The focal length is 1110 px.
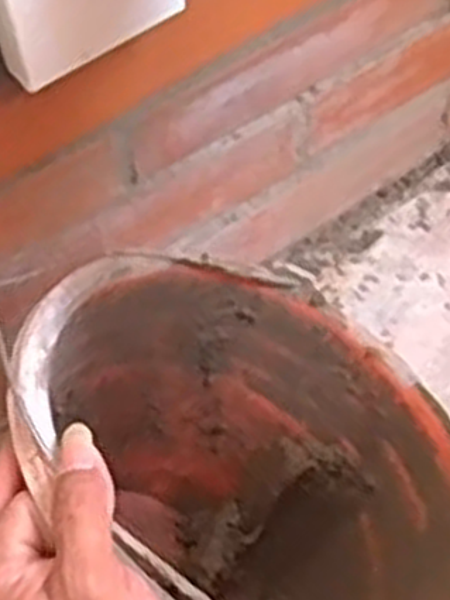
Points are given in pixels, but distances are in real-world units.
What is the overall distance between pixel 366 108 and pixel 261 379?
0.20 m

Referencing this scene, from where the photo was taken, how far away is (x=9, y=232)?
591 millimetres

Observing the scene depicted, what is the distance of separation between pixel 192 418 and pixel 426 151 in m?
0.29

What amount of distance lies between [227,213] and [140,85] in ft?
0.54

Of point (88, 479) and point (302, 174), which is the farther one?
point (302, 174)

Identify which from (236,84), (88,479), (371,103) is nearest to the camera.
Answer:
(88,479)

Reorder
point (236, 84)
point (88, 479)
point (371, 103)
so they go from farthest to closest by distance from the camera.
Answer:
point (371, 103), point (236, 84), point (88, 479)

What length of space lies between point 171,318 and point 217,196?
0.424 feet

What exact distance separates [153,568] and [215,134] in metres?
0.29

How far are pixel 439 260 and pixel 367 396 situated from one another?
191 millimetres

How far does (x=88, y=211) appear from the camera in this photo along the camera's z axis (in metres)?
0.62

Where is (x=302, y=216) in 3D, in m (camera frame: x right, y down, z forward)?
(0.053, -0.057, 0.761)

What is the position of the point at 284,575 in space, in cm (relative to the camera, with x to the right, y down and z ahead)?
(3.3, 15.2, 61.9)

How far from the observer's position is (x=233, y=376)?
621 millimetres

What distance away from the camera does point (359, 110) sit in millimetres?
710

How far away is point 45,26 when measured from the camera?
1.526 feet

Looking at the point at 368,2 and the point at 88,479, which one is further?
the point at 368,2

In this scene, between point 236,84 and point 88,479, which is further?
point 236,84

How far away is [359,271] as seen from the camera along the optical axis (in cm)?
76.3

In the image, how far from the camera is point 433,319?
742mm

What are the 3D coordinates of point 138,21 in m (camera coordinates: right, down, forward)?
(-0.039, -0.126, 0.497)

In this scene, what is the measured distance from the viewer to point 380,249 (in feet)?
2.53

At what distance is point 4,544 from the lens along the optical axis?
0.42 meters
